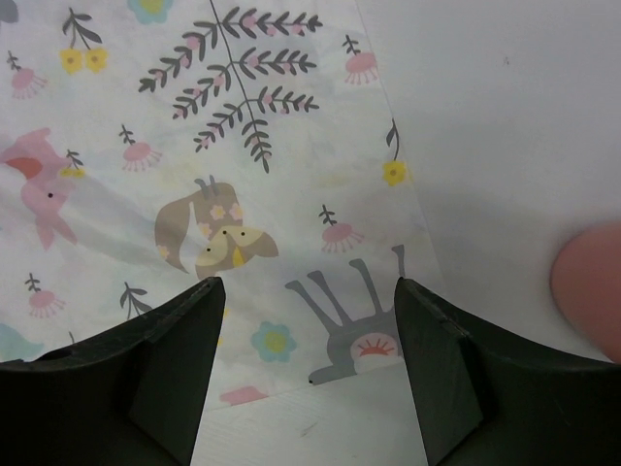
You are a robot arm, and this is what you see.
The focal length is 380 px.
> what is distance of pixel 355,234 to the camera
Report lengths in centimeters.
22.5 centimeters
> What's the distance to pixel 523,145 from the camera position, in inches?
8.6 inches
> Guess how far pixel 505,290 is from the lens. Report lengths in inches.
8.7 inches
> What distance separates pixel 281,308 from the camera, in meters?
0.230 meters
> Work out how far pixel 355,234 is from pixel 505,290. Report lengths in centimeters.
9.3 centimeters
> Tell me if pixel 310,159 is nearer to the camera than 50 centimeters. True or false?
True
